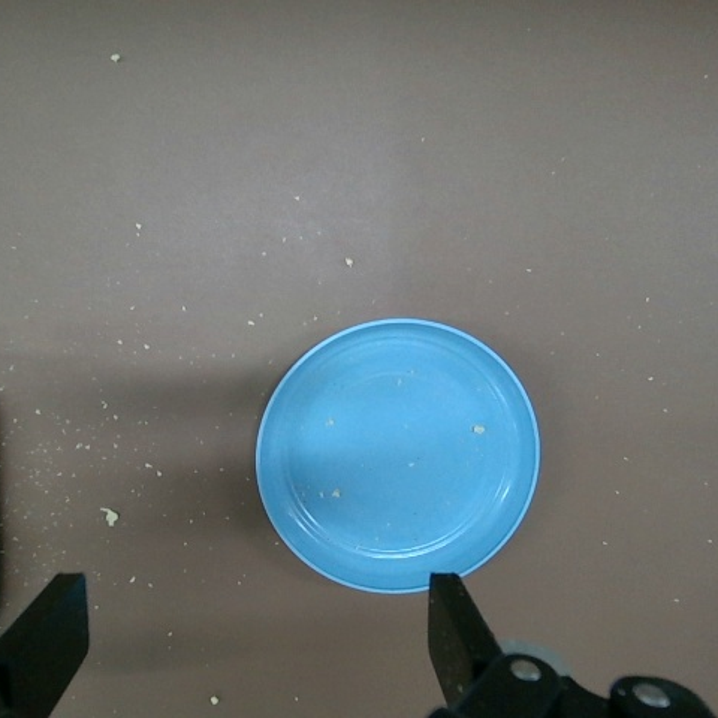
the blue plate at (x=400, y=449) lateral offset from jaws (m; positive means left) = -0.085
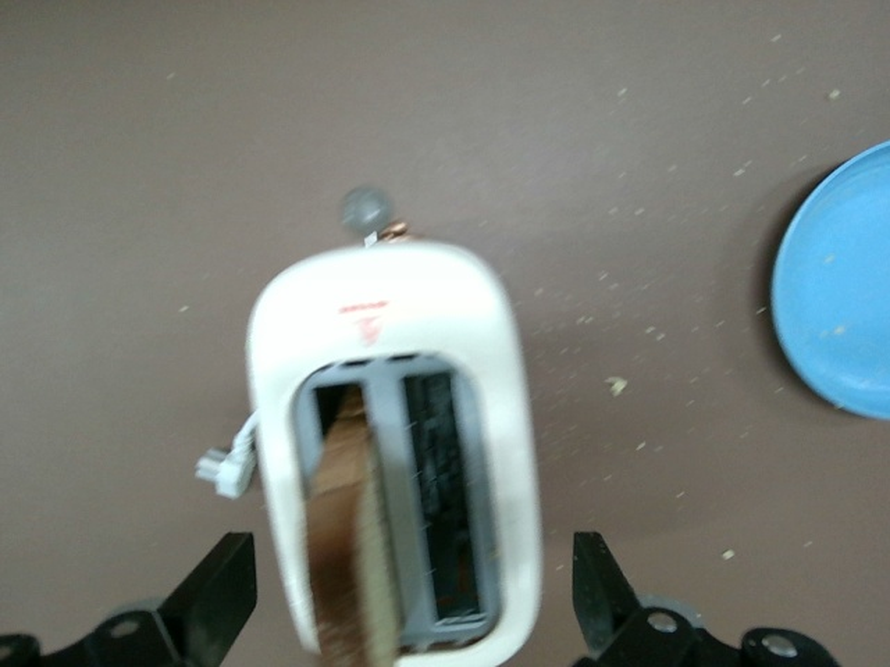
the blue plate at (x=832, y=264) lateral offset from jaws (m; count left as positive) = -0.286
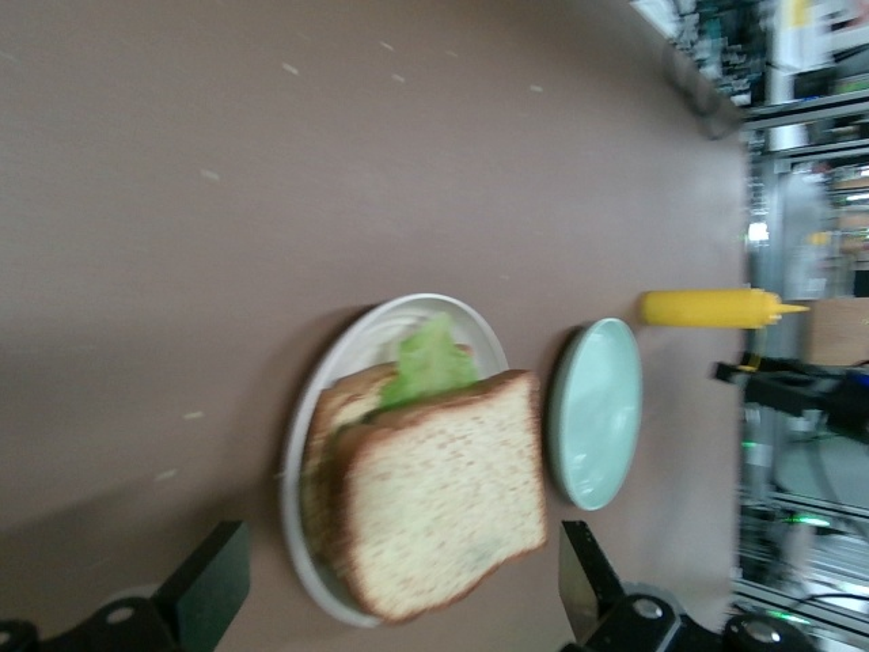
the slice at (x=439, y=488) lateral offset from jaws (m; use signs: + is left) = -0.010
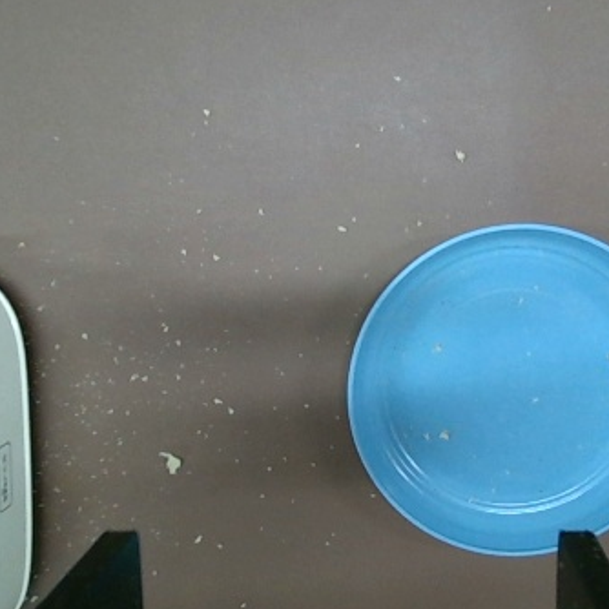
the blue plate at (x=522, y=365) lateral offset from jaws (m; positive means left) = -0.086
